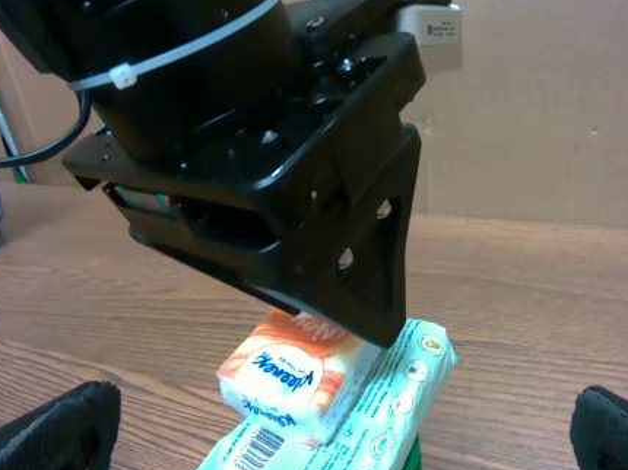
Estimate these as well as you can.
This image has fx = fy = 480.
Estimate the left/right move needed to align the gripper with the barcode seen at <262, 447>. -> Just about 32 millimeters to the left.
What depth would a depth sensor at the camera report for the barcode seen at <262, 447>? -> Maybe 174 millimeters.
